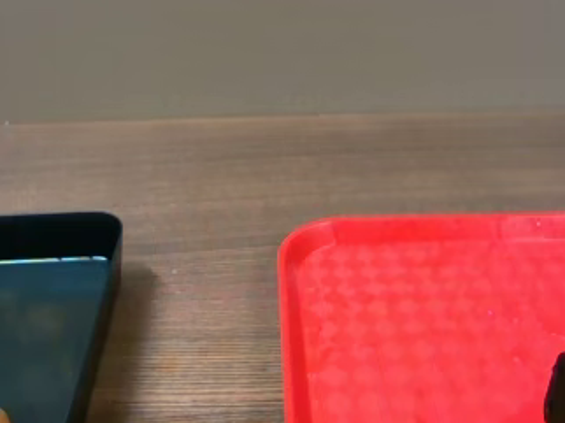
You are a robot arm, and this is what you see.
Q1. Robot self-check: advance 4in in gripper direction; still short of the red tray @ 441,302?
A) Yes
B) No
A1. A

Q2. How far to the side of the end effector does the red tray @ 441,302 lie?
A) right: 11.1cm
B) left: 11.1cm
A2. A

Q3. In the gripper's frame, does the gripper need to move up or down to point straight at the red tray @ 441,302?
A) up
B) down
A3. B

